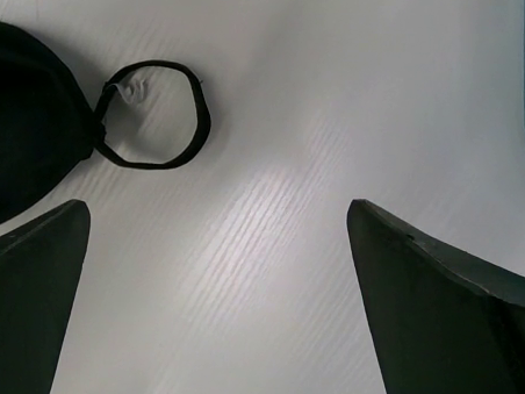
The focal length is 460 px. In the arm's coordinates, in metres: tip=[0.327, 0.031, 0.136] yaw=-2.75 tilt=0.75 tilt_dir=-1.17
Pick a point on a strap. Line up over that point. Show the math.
Strap: pixel (199, 140)
Going straight down, the gripper lands at: (221, 157)
Offset right in the picture ≈ -0.012 m
Offset up in the picture ≈ 0.012 m
Picture right, in the arm's axes = (cos(yaw), sin(yaw)) = (cos(-2.75), sin(-2.75)) = (-0.924, -0.382)
Picture up, in the arm's axes = (-sin(yaw), cos(yaw)) = (0.382, -0.924)
Move = offset right × picture right + offset up × picture up = -0.012 × (-0.924, -0.382) + 0.012 × (0.382, -0.924) = (0.016, -0.007) m
New position = tip + move = (0.327, 0.031) + (0.016, -0.007) = (0.343, 0.024) m
Distance to move = √(0.016² + (-0.007)²) = 0.017 m
Lined up to begin with (within 0.02 m)? 0.017 < 0.02, so yes
